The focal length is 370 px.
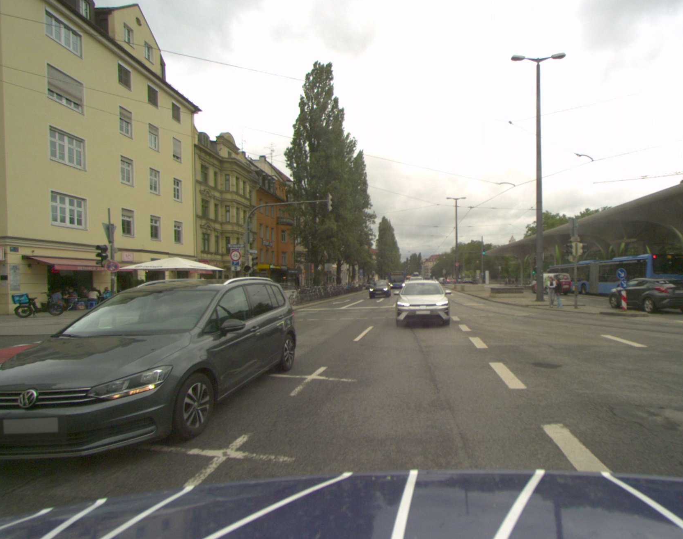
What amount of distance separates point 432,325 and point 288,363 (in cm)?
760

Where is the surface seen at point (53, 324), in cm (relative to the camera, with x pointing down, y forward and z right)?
(239, 1856, -1177)

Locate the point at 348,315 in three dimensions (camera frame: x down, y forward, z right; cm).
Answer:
(227, 1840, 54)

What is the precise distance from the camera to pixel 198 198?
3863 centimetres

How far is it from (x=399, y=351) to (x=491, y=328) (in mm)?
5147

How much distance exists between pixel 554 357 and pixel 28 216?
1046 inches

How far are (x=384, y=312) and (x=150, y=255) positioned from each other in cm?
1990

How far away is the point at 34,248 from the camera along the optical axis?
2358cm

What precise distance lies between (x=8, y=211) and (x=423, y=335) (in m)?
22.6

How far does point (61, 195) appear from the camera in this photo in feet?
83.7

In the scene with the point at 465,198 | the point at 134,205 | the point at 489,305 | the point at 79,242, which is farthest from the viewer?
the point at 465,198

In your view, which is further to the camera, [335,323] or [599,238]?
[599,238]

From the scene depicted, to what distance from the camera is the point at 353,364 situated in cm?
757

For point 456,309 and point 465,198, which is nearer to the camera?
point 456,309

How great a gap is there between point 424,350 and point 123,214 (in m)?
27.9

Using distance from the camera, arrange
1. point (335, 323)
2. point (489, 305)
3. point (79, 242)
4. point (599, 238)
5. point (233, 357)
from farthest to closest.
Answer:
1. point (599, 238)
2. point (79, 242)
3. point (489, 305)
4. point (335, 323)
5. point (233, 357)

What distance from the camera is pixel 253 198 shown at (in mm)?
50657

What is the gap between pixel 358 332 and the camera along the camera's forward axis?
12.1 metres

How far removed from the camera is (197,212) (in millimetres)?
38404

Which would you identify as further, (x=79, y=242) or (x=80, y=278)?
(x=80, y=278)

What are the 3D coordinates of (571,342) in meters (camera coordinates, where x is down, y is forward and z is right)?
(1.92, 8.83, 6.12)

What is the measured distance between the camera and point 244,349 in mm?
5069

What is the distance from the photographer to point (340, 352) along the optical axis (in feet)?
29.1
